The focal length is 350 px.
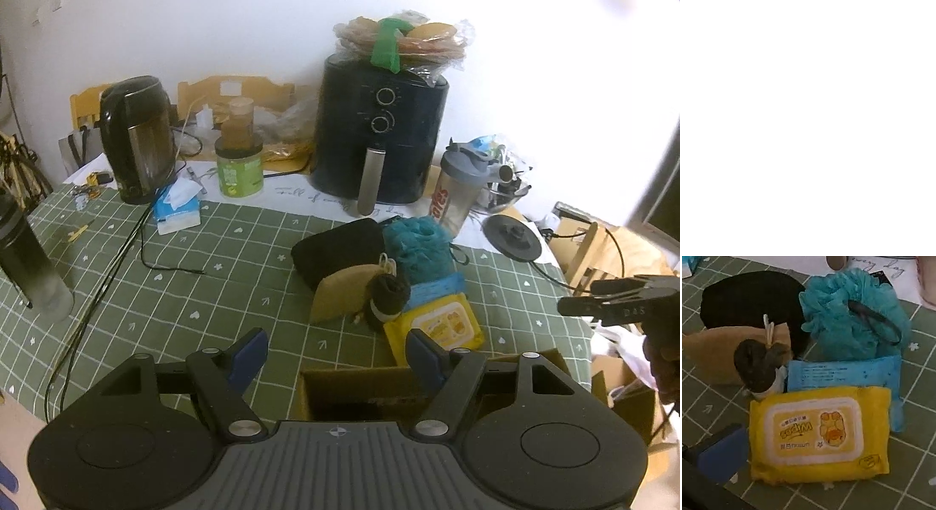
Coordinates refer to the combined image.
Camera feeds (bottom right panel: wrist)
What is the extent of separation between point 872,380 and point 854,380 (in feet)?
0.058

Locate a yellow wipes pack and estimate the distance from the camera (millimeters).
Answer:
(820, 442), 317 millimeters

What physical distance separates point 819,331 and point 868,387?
78 mm

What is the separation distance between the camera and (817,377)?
0.365m

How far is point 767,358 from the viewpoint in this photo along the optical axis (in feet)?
1.123

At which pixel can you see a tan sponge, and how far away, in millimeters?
[724, 348], 374 millimeters

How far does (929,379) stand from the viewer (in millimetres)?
368

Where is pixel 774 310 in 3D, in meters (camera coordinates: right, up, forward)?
(-0.038, 0.079, 0.380)

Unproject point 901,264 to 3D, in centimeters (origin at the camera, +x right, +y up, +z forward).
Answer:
(13.6, 17.7, 49.3)

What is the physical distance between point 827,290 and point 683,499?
1.006ft

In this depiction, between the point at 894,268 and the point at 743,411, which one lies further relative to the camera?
the point at 894,268

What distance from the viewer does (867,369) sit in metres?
0.345

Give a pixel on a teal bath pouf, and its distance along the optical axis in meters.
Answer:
[856, 317], 0.330 meters

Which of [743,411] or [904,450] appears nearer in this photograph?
[904,450]

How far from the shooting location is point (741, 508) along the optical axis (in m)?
0.074

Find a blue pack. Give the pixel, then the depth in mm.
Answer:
(844,374), 353 mm

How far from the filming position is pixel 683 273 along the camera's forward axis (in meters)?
0.620

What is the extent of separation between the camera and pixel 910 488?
305mm

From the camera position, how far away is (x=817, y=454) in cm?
31.6

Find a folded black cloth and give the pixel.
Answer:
(750, 299)

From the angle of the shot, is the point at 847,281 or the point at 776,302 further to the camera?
the point at 776,302

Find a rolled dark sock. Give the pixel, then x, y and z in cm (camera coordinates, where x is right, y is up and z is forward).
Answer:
(759, 367), at (-4.8, 1.5, 33.8)

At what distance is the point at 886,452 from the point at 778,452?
0.327ft
